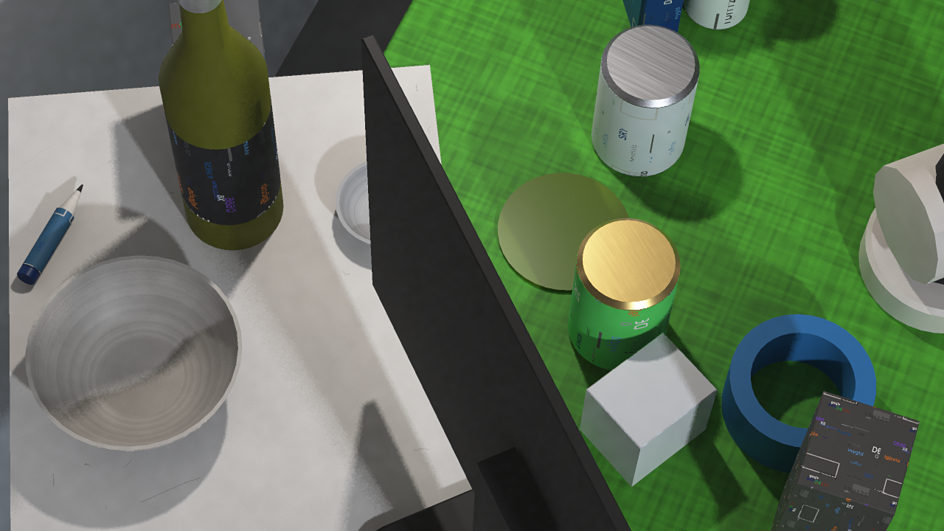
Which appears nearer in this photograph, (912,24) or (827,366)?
(827,366)

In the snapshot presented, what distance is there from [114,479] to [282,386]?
0.140 meters

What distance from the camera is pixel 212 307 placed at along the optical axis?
1552 millimetres

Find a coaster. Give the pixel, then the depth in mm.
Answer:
(553, 226), 1626 mm

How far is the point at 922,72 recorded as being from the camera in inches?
67.09

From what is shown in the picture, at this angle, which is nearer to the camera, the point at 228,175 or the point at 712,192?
the point at 228,175

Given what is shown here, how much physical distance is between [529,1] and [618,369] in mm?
378

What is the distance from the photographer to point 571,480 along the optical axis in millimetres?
1138

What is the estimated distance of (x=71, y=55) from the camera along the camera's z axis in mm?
2031

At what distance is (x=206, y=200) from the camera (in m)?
1.549

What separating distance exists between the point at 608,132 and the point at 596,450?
0.248 metres

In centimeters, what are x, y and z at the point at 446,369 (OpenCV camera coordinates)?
(-1.6, 6.7, 135.9)

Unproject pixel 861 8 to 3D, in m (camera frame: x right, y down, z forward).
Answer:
(0.321, -0.212, 1.732)

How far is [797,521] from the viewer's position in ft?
4.555

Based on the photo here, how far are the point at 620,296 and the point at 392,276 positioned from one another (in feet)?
0.560

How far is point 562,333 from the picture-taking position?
1588 mm

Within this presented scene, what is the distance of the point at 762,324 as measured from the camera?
154.1cm
